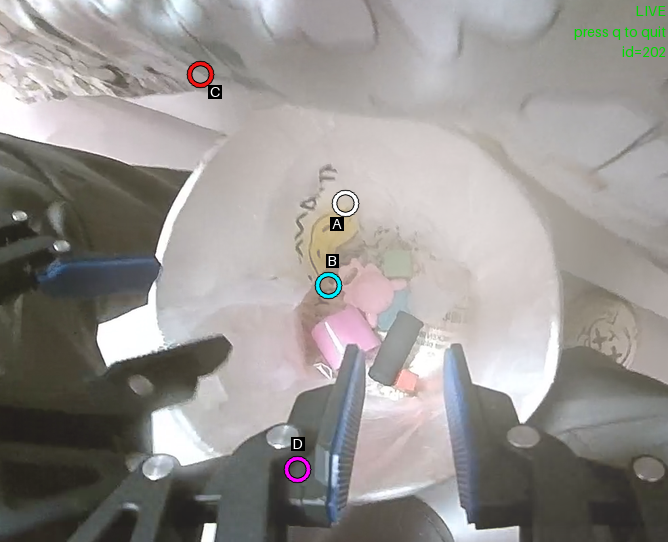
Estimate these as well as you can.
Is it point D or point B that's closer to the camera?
Point D, it seems.

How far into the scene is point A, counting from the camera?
I'd say 0.384 m.

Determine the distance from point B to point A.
Somewhere around 0.134 m.

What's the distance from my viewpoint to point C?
Roughly 0.140 m from the viewpoint.

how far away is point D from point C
roughly 0.137 m

